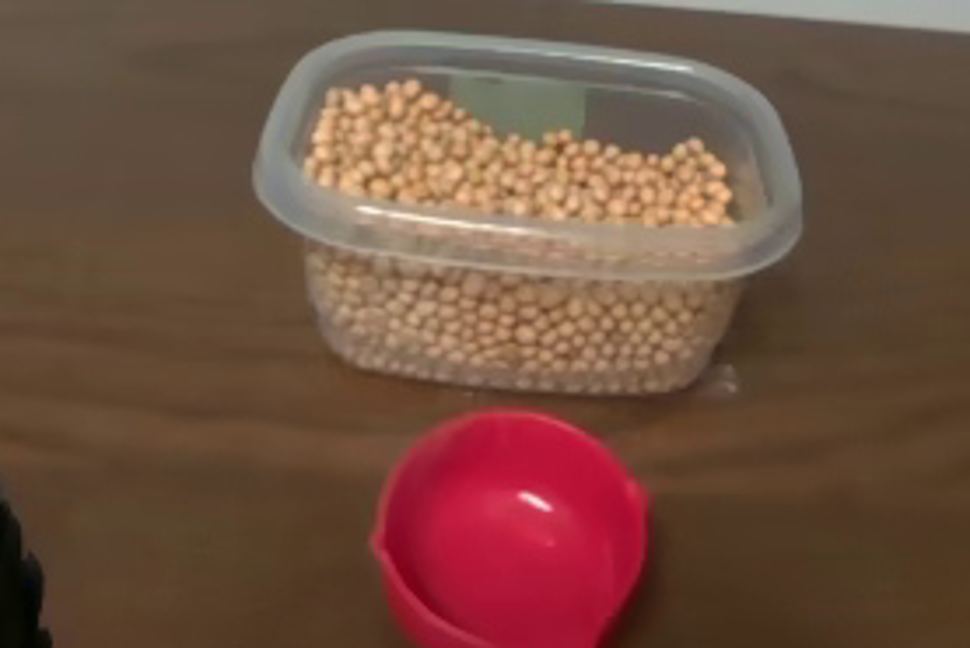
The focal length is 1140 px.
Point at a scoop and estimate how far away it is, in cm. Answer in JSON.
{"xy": [509, 520], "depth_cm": 28.9}
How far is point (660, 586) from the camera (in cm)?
29.4
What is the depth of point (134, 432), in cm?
32.2
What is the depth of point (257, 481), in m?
0.311
